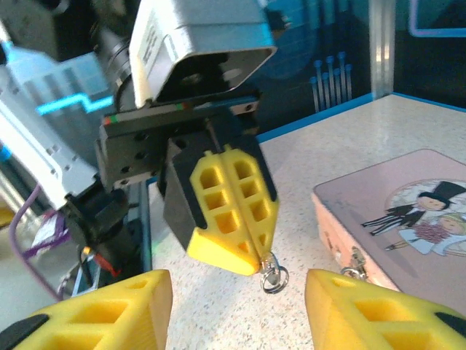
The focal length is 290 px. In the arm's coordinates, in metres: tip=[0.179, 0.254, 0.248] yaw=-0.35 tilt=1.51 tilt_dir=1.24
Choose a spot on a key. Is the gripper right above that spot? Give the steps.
Key: pixel (273, 275)
Where the gripper would land: below the image
Error right in the image ≈ 0.009 m
Error up in the image ≈ 0.034 m
Image right, in the arm's axes = (cos(yaw), sin(yaw)) = (cos(-0.35), sin(-0.35)) = (0.939, -0.343)
Image up, in the arm's axes = (-sin(yaw), cos(yaw)) = (0.343, 0.939)
Move = error right × image right + error up × image up = 0.009 × (0.939, -0.343) + 0.034 × (0.343, 0.939) = (0.020, 0.029) m
Target = tip + move = (0.179, 0.254) + (0.020, 0.029) = (0.199, 0.283) m
Length of the move = √(0.020² + 0.029²) = 0.035 m
Lined up (within 0.02 m)? 0.035 ≥ 0.02, so no
